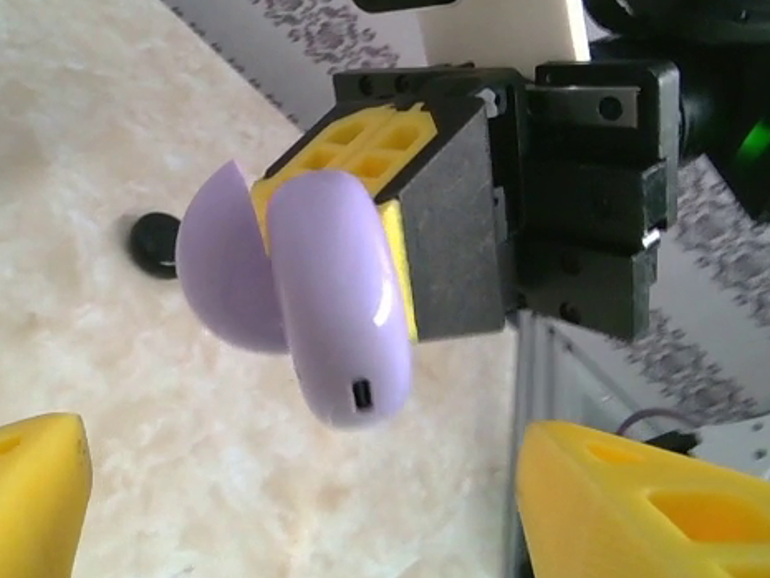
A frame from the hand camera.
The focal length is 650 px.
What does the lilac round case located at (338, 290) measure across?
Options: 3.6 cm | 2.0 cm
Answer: 2.0 cm
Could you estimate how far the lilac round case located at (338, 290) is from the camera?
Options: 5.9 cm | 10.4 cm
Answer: 10.4 cm
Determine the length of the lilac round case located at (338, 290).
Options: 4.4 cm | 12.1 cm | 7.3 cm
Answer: 4.4 cm
